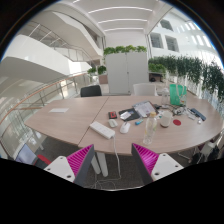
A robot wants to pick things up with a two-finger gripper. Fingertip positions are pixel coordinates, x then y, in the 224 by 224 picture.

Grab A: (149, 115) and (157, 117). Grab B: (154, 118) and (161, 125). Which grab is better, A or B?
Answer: A

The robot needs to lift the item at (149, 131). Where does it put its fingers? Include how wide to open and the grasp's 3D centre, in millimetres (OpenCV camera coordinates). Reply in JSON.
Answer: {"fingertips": [[148, 115], [157, 118]], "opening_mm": 58, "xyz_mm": [219, 30, 433]}

